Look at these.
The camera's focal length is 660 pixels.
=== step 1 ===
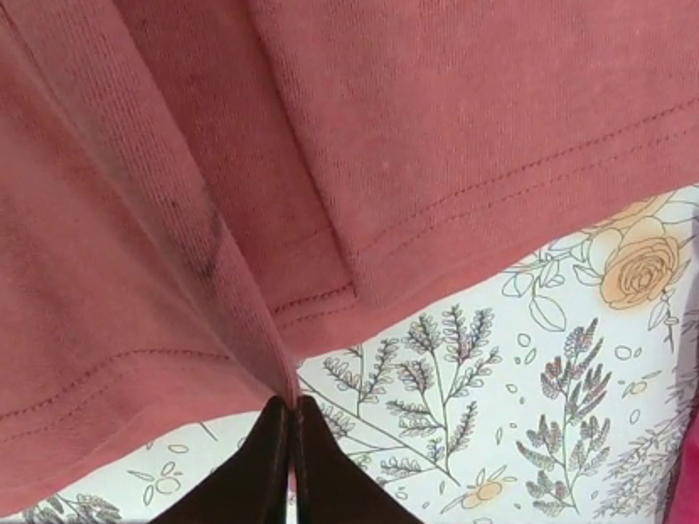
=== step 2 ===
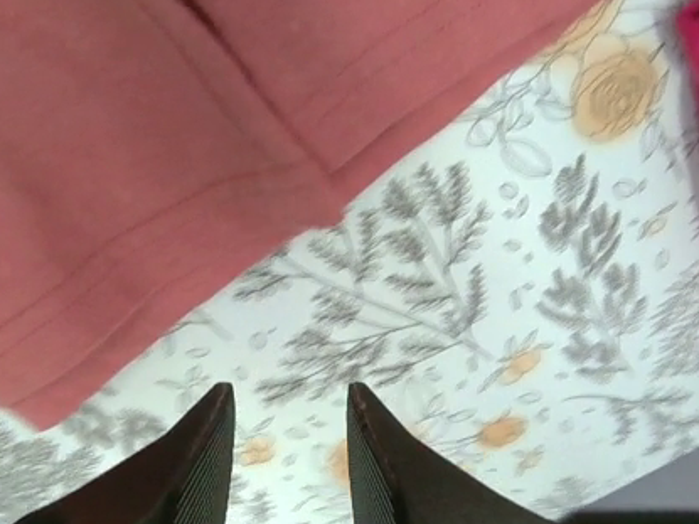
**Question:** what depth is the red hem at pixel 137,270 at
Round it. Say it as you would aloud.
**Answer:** Eight inches.

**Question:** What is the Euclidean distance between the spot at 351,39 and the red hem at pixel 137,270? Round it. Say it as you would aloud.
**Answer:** Four inches.

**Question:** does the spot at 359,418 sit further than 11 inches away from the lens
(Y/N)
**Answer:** N.

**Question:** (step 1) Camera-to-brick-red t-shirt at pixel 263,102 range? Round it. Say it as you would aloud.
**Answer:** Six inches.

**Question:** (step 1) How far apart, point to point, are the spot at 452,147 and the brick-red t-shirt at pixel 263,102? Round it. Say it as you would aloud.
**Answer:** Two inches.

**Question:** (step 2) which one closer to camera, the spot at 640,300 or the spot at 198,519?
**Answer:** The spot at 198,519.

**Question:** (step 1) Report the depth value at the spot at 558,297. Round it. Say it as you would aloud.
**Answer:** Eight inches.

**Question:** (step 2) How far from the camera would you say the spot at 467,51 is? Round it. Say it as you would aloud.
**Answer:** Seven inches.

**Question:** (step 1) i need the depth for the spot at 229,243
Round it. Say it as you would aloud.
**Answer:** Five inches.

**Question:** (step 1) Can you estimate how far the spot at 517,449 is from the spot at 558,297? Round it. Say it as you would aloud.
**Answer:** Three inches.

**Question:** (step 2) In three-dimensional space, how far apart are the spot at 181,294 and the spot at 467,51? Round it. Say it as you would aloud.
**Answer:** Four inches.

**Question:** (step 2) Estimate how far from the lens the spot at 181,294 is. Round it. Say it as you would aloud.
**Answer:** Eight inches.

